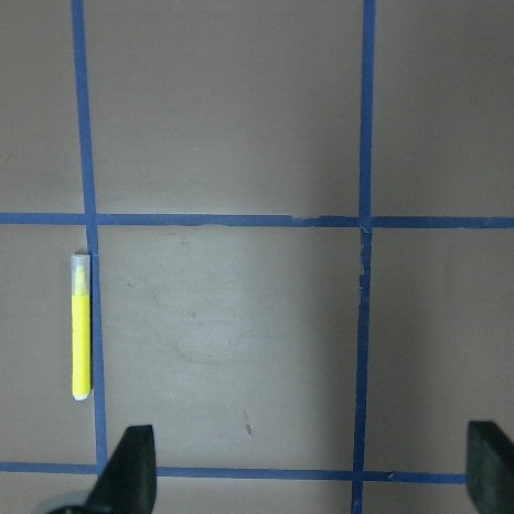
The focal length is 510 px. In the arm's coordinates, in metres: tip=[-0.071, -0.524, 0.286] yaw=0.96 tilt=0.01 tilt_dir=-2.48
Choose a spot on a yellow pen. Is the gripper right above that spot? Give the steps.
Yellow pen: pixel (79, 260)
Spot straight below the gripper: (289, 279)
Error right in the image: about -0.184 m
Error up in the image: about 0.020 m
Image right, in the arm's axes = (cos(yaw), sin(yaw)) = (cos(0.96), sin(0.96)) = (0.574, 0.819)
Image up, in the arm's axes = (-sin(yaw), cos(yaw)) = (-0.819, 0.574)
Move = error right * image right + error up * image up = -0.184 * (0.574, 0.819) + 0.020 * (-0.819, 0.574) = (-0.122, -0.139) m
Goal = tip + move = (-0.071, -0.524) + (-0.122, -0.139) = (-0.193, -0.663) m
Length of the move = sqrt((-0.122)^2 + (-0.139)^2) = 0.185 m
Lined up (within 0.02 m)? 0.185 >= 0.02, so no
